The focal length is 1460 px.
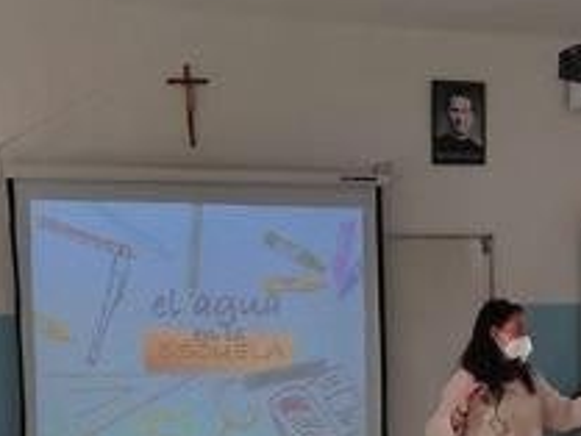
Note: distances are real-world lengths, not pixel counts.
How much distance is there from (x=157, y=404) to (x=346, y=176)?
1468mm

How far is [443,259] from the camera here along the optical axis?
7627 mm

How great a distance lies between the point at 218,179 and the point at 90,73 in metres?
0.76

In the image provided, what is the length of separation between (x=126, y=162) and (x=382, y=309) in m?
1.47

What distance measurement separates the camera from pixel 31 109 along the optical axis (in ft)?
22.5

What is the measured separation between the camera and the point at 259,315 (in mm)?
7174

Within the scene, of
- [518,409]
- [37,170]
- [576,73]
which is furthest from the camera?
[37,170]

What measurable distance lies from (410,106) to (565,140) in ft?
3.19

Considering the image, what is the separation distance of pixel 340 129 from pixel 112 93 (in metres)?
1.16

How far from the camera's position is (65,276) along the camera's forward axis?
6.80m

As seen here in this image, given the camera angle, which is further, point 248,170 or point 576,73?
point 248,170

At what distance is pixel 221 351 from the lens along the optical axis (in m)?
7.10

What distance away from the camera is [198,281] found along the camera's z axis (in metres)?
7.06

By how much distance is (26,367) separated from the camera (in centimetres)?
670

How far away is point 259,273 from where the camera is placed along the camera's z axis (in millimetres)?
7174

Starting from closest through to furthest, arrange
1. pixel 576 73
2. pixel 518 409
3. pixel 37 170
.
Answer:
pixel 576 73, pixel 518 409, pixel 37 170

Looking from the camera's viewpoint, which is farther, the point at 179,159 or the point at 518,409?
the point at 179,159

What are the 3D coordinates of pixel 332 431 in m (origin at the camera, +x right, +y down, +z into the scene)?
(0.21, 1.07, 7.27)

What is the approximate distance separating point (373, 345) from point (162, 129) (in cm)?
149

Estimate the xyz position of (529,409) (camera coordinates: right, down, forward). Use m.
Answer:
(0.96, 0.77, 5.79)

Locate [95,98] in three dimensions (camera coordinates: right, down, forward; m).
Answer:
(-0.89, -0.55, 6.99)

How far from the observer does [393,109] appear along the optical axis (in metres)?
7.55
